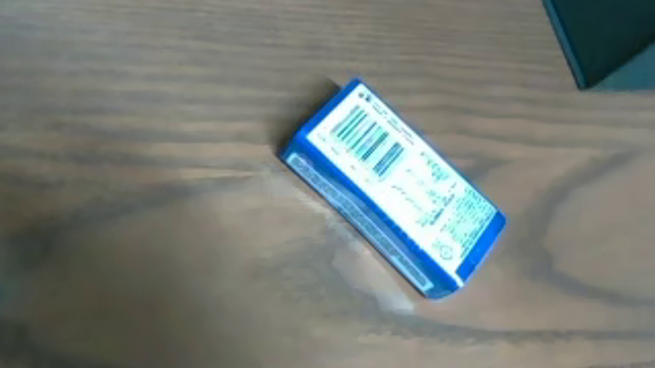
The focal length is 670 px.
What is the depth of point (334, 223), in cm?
24.0
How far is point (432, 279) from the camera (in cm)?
22.8
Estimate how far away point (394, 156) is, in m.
0.232
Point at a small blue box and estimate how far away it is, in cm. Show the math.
Location: (357, 154)
Endpoints: (316, 114), (476, 267)
Size in pixels = √((476 − 316)² + (267 − 114)²) = 221 px
Actual size ≈ 7.5 cm
Depth = focal length × actual size / size in pixels = 670 × 7.5 / 221 = 22.7 cm
